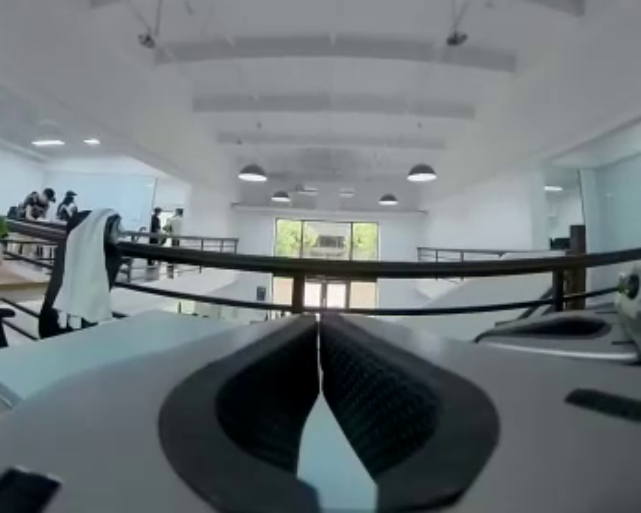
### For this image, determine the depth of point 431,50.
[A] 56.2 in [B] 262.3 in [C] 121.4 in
C

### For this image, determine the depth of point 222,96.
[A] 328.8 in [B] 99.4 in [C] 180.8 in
C

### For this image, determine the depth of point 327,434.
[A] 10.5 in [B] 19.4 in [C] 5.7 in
B

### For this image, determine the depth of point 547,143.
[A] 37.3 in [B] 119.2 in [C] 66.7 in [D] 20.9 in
B

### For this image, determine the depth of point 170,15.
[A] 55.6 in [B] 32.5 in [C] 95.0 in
C

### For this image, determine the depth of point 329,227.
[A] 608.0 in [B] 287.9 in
B

